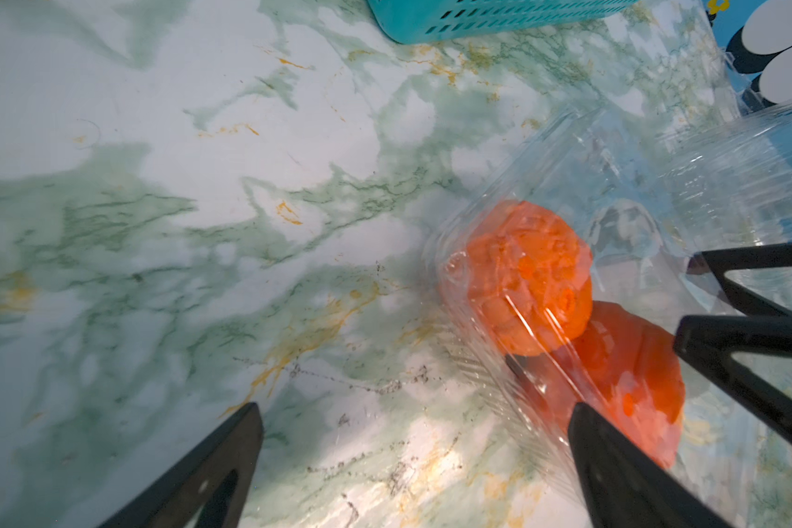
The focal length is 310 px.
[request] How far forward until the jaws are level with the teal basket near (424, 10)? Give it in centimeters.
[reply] about 13.2 cm
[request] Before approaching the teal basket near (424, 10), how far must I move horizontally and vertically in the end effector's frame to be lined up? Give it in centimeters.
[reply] 0.7 cm to the right; 11.4 cm up
